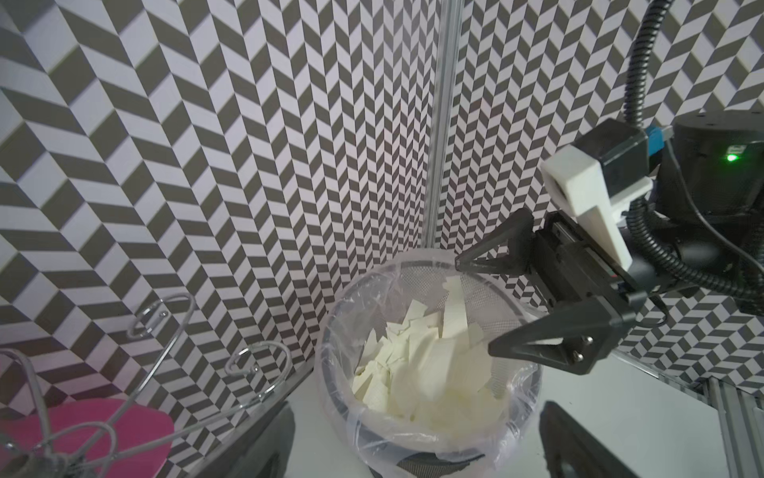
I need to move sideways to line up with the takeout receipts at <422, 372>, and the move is 2.3 centimetres to the right.
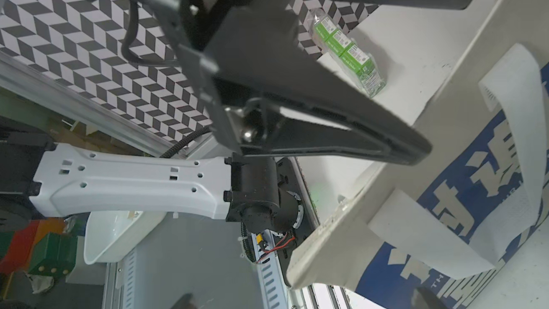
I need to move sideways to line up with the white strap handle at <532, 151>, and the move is 15.5 centimetres to the right.
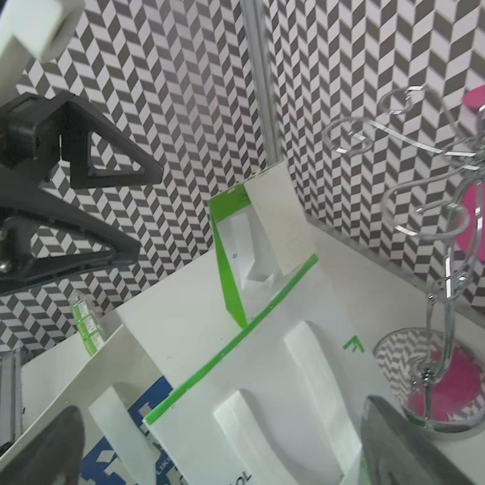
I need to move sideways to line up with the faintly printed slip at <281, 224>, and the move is 11.2 centimetres to the right.
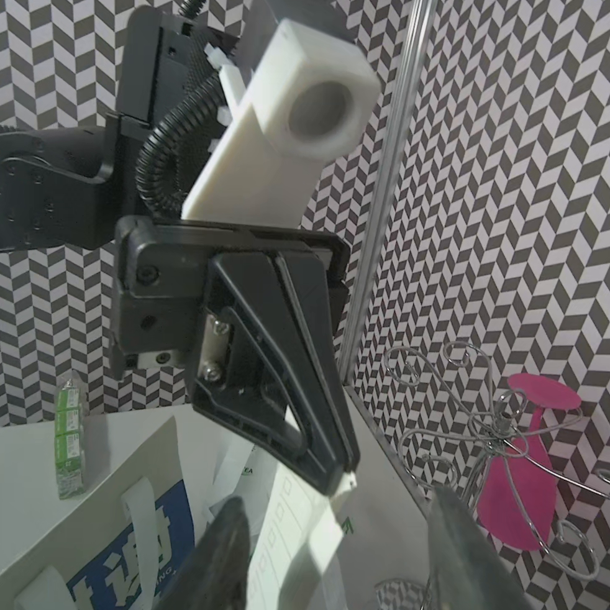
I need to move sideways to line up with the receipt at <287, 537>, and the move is 0.9 centimetres to the left.
